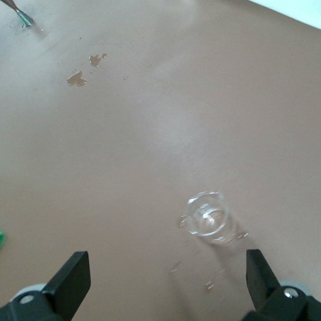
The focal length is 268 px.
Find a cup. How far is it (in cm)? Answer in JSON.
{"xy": [205, 216], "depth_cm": 34.9}
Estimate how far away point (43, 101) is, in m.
0.65
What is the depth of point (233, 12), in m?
0.54
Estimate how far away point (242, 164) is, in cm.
36.7
